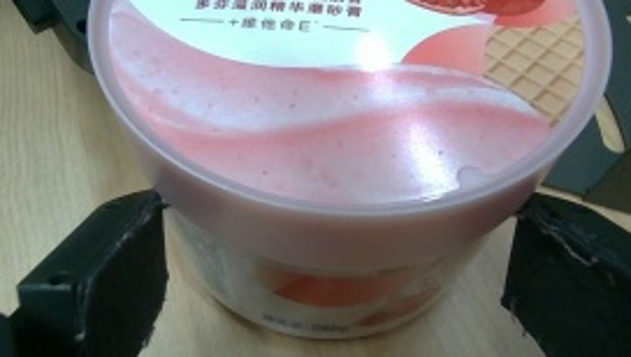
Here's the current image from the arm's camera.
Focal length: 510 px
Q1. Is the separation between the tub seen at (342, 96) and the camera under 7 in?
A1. yes

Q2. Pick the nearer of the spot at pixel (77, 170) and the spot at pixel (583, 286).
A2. the spot at pixel (583, 286)

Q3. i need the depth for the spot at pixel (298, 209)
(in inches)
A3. 2.6 in

